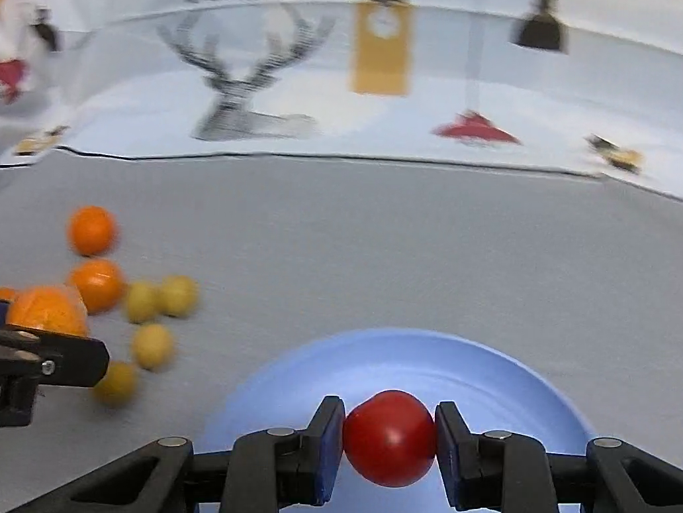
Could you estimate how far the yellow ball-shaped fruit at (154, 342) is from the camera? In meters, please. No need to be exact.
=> 0.26 m
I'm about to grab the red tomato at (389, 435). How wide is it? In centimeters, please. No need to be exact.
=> 3 cm
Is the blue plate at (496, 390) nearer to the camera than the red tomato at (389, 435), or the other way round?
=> the red tomato
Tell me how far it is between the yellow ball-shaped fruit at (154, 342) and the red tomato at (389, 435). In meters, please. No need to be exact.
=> 0.19 m
